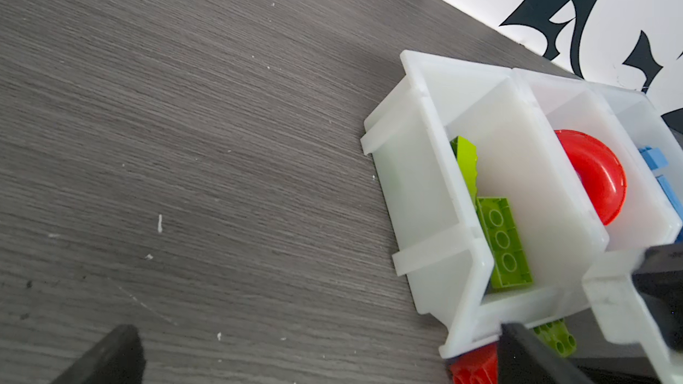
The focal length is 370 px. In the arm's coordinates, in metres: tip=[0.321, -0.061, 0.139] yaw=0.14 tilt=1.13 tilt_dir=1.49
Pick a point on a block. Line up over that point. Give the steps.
Block: at (511, 274)
Spot straight below the gripper: (208, 383)
Offset right in the image ≈ 0.211 m
Offset up in the image ≈ 0.067 m
Image right, in the arm's axes = (cos(yaw), sin(yaw)) = (cos(0.14), sin(0.14)) = (0.990, 0.140)
Image up, in the arm's axes = (-sin(yaw), cos(yaw)) = (-0.140, 0.990)
Move = offset right × image right + offset up × image up = 0.211 × (0.990, 0.140) + 0.067 × (-0.140, 0.990) = (0.200, 0.096) m
Target = tip + move = (0.321, -0.061) + (0.200, 0.096) = (0.521, 0.035) m
Length of the move = √(0.200² + 0.096²) = 0.222 m
Lined up before the move (within 0.02 m)? 0.222 ≥ 0.02, so no
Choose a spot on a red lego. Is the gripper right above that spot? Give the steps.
Red lego: at (474, 370)
Spot straight below the gripper: (208, 383)
Offset right in the image ≈ 0.159 m
Offset up in the image ≈ 0.008 m
Image right, in the arm's axes = (cos(yaw), sin(yaw)) = (cos(0.14), sin(0.14)) = (0.990, 0.140)
Image up, in the arm's axes = (-sin(yaw), cos(yaw)) = (-0.140, 0.990)
Move = offset right × image right + offset up × image up = 0.159 × (0.990, 0.140) + 0.008 × (-0.140, 0.990) = (0.156, 0.030) m
Target = tip + move = (0.321, -0.061) + (0.156, 0.030) = (0.477, -0.031) m
Length of the move = √(0.156² + 0.030²) = 0.159 m
Lined up (within 0.02 m)? 0.159 ≥ 0.02, so no
